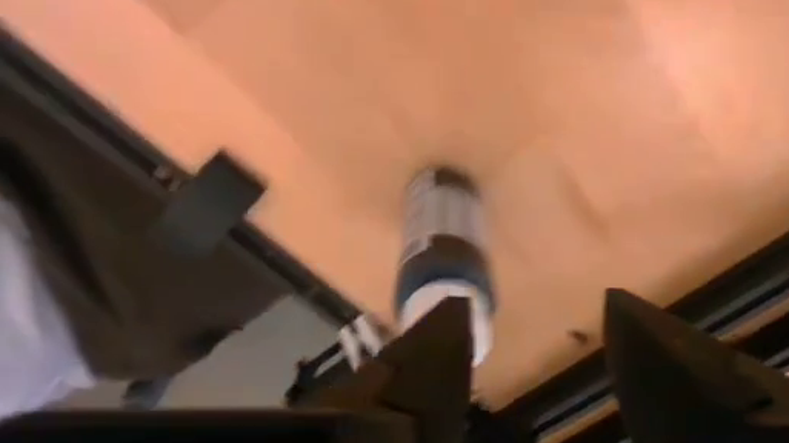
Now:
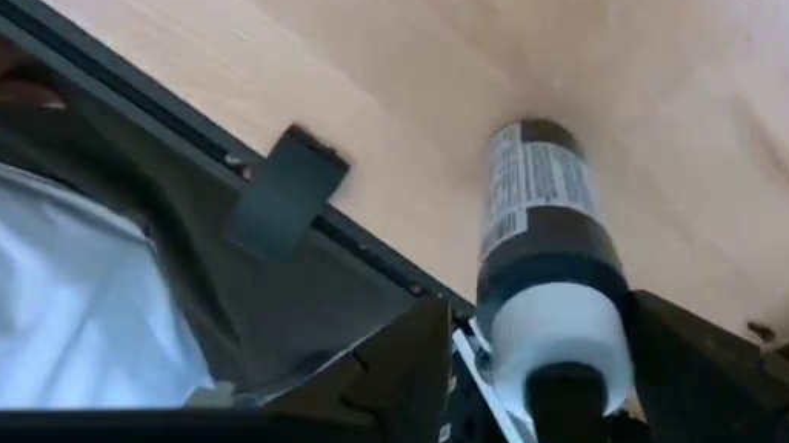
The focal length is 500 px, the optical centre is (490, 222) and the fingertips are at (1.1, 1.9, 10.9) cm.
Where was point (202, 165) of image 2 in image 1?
[127, 172]
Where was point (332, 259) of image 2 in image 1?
[240, 261]
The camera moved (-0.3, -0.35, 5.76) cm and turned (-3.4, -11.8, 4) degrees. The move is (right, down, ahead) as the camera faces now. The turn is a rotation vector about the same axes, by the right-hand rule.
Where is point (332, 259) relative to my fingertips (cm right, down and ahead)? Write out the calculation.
Match in image 1: (240, 261)
Lens distortion: small
With the camera's turn undone = (240, 261) rotated by (3.4, 11.8, -4) degrees = (361, 242)
Disparity in x = 361 - 332 = 29 px
Pixels from centre = 361 - 490 = -129 px
Depth = (focal length × move right - pixels from centre × move ahead) / disparity = (500 × (-0.3) - (-129) × 5.76) / 29 = (-150 - (-743.04)) / 29 = 593.04 / 29 = 20.4 cm
Right of the camera = (x - centre x) × depth / focal length = (332 - 490) × 20.4 / 500 = -6.4 cm
Down from the camera = (y - centre y) × depth / focal length = (259 - 222) × 20.4 / 500 = 1.5 cm
From the fingertips = (right, down, depth) - fingertips = (-6.4, 1.5, 20.4) - (1.1, 1.9, 10.9) = (-7.5, -0.4, 9.5) cm
Between the fingers? no
